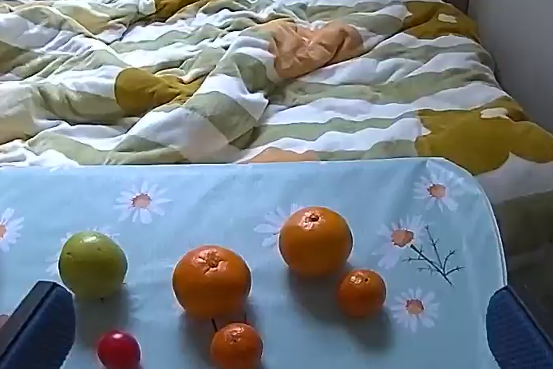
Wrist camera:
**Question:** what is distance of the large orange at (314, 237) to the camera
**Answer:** Roughly 37.1 cm.

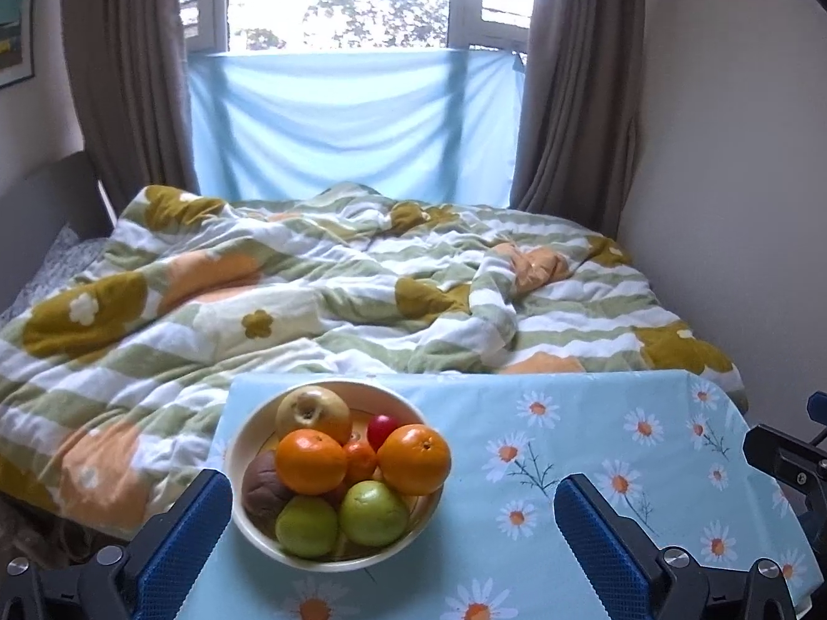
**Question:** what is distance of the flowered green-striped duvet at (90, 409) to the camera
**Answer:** Roughly 58.8 cm.

